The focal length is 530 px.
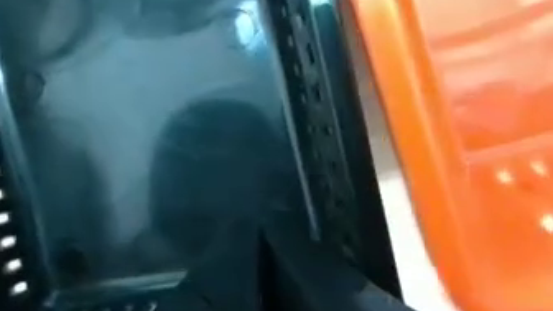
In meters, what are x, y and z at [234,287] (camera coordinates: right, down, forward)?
(-0.006, 0.018, 0.073)

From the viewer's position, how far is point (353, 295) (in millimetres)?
73

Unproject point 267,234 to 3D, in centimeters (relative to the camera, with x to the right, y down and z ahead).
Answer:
(-0.2, 1.4, 9.6)

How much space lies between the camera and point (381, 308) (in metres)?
0.070

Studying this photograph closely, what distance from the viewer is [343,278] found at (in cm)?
7.8

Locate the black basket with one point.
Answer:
(104, 92)

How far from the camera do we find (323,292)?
0.073 meters

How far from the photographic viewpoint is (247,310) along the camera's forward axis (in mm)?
67

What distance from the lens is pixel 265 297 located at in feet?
0.293

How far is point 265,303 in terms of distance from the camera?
3.54 inches

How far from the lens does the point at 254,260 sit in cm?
8.3
